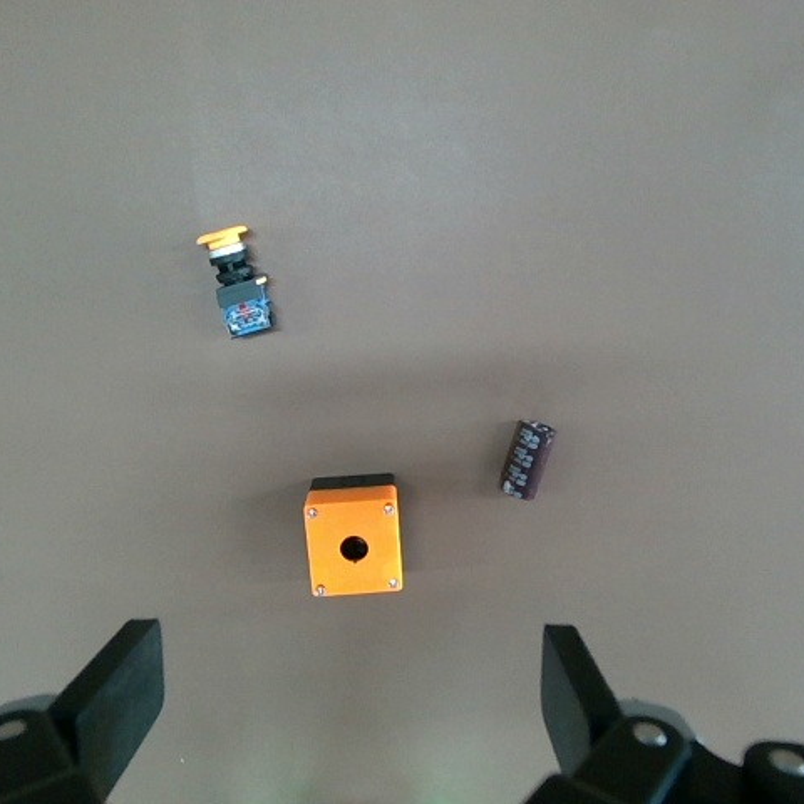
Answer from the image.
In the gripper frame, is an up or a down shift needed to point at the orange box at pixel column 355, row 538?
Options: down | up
down
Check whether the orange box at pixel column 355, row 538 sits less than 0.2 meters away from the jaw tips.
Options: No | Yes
No
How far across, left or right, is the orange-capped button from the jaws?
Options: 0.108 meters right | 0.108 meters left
0.108 meters left
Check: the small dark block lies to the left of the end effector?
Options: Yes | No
No
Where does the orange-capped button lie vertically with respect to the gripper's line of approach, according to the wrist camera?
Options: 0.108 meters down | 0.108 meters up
0.108 meters up
